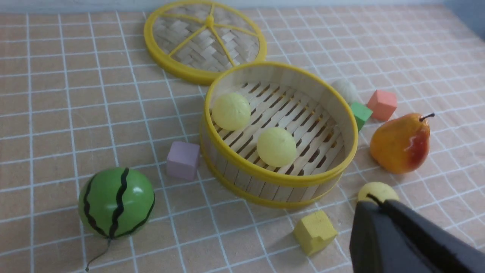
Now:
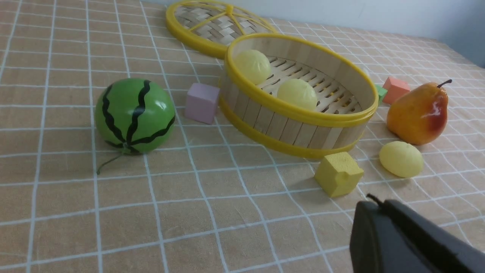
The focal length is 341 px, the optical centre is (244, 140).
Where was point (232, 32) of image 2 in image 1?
[214, 51]
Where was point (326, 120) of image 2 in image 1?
[301, 182]
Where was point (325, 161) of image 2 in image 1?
[301, 224]
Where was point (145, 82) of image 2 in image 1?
[122, 176]
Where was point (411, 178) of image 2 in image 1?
hidden
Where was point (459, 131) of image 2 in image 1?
[445, 144]
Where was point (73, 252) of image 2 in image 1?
out of view
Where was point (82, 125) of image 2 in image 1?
[69, 204]
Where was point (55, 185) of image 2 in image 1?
out of view
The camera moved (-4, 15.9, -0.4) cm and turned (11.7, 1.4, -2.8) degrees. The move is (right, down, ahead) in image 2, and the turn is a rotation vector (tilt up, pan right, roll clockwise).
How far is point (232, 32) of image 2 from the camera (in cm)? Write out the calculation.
In image 1: (214, 51)
Lens distortion: small
With the camera's turn undone = (214, 51) rotated by (-11.7, -1.4, 2.8) degrees = (209, 121)
Shift in y = 121 - 32 = 89 px
Pixels from centre = 121 - 140 = -19 px
Depth = (focal length × move down - pixels from centre × move ahead) / shift = (341 × 15.9 - (-19) × (-0.4)) / 89 = (5421.9 - 7.6) / 89 = 5414.3 / 89 = 60.8 cm
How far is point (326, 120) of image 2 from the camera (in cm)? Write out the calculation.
In image 1: (301, 182)
Lens distortion: small
With the camera's turn undone = (301, 182) rotated by (-11.7, -1.4, 2.8) degrees = (291, 258)
Shift in y = 258 - 120 = 138 px
Pixels from centre = 258 - 140 = 118 px
Depth = (focal length × move down - pixels from centre × move ahead) / shift = (341 × 15.9 - 118 × (-0.4)) / 138 = (5421.9 - (-47.2)) / 138 = 5469.1 / 138 = 39.6 cm
